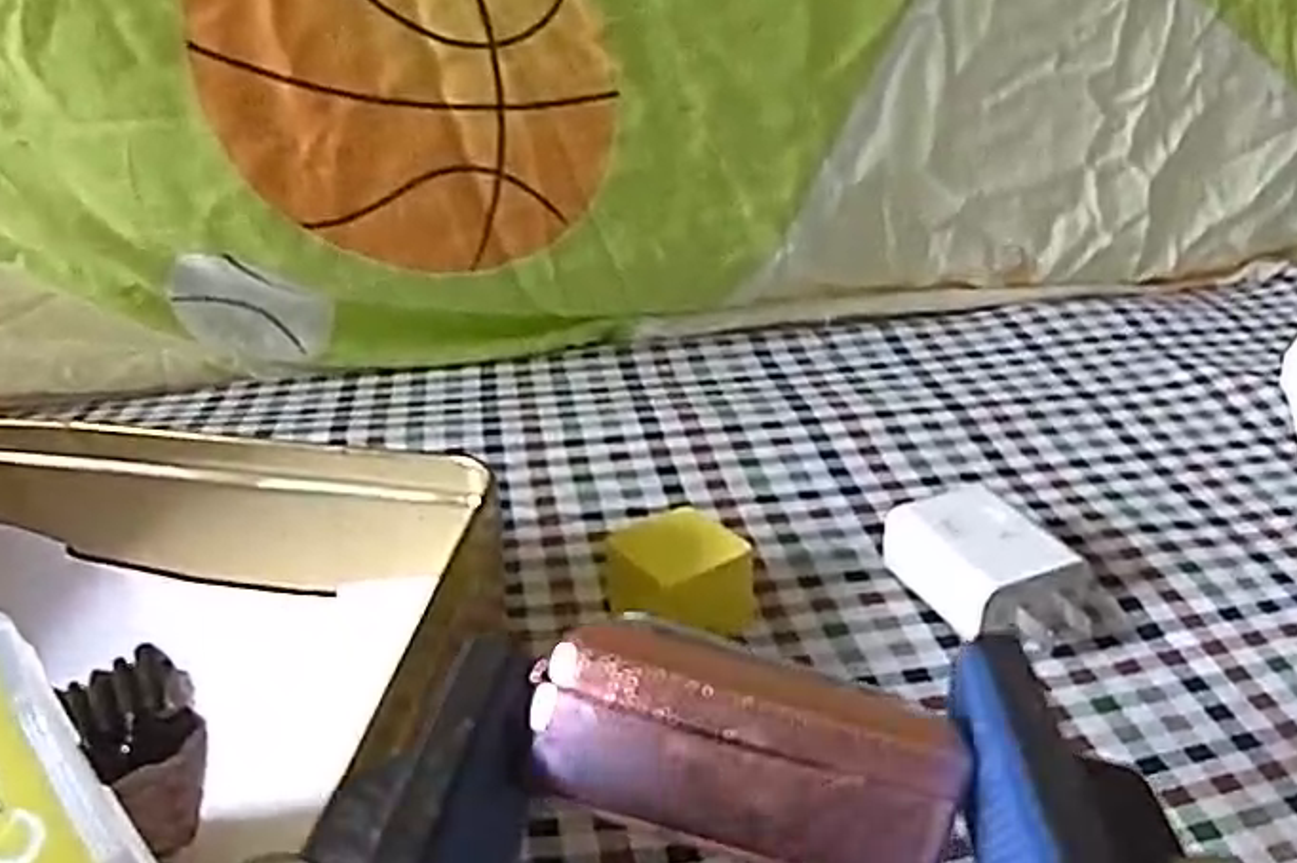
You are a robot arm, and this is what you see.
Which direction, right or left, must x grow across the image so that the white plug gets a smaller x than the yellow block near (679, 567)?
left
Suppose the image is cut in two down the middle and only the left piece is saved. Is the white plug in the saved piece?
no
